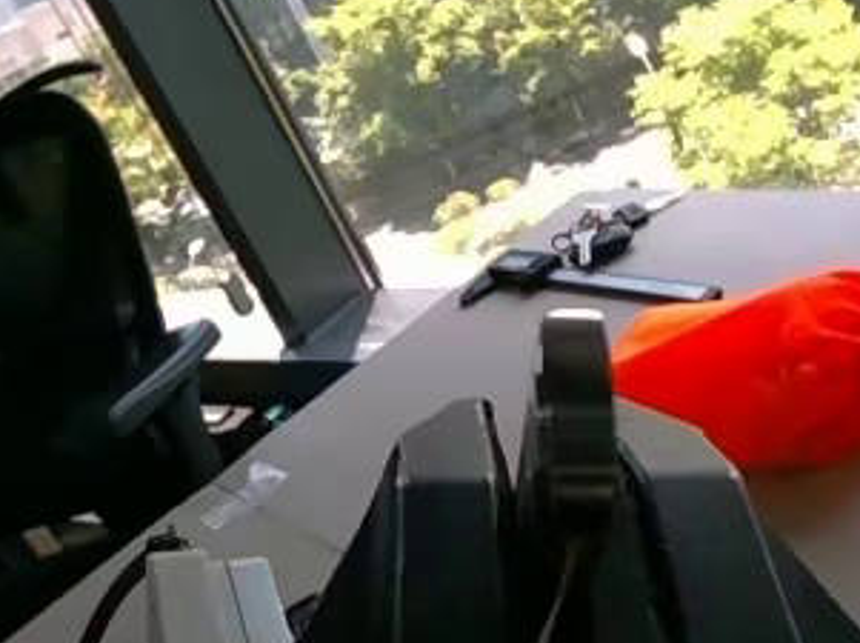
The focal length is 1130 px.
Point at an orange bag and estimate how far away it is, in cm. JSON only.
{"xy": [812, 367], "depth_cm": 49.8}
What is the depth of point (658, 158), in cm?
138.7
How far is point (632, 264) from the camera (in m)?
0.79
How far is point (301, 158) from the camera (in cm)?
176.0
